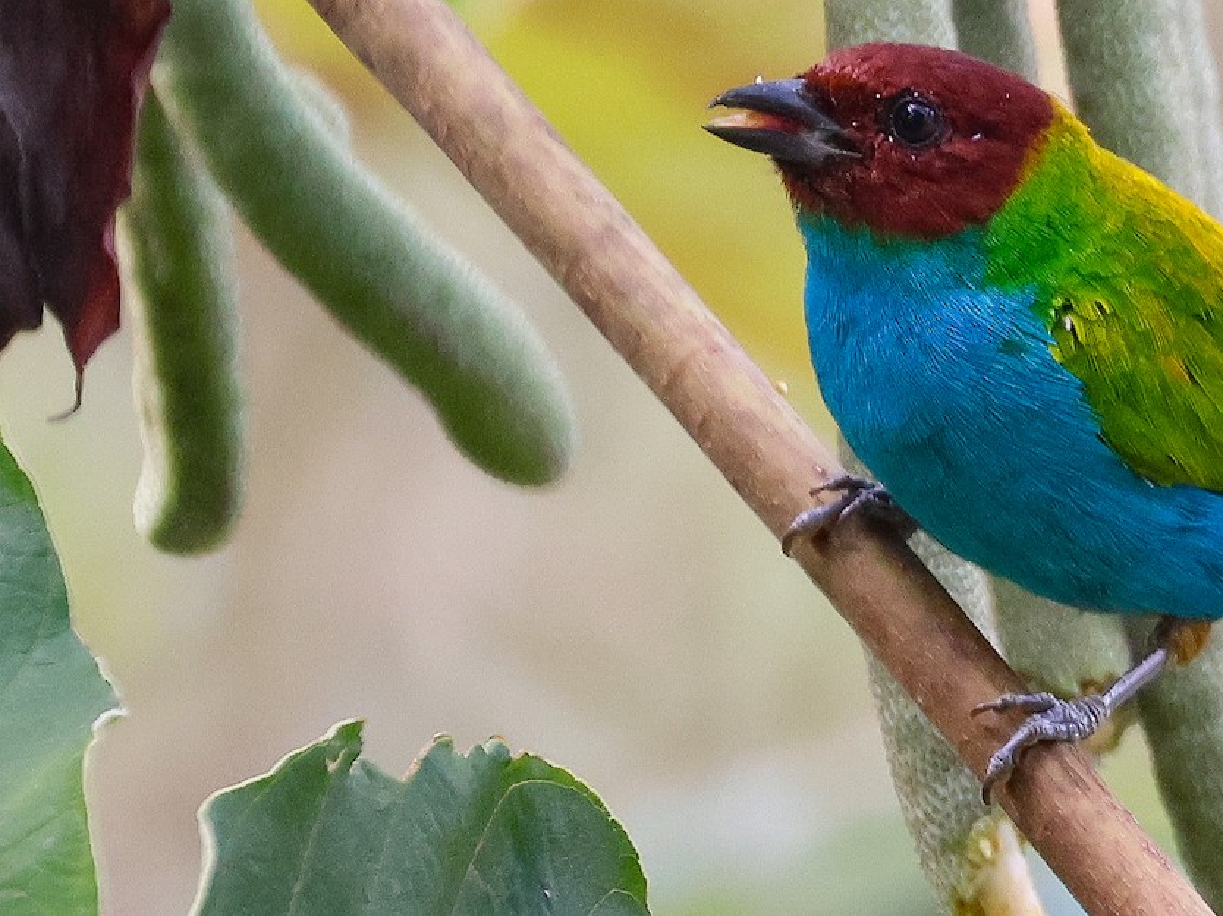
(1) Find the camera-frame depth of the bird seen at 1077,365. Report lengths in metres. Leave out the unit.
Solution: 0.267
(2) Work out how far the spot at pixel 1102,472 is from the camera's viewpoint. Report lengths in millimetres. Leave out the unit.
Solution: 270
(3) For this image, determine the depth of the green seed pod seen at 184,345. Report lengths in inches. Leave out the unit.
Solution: 10.4
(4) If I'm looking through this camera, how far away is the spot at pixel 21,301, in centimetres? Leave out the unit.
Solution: 23.7
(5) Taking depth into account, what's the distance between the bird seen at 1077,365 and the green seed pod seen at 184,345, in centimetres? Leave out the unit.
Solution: 10.6
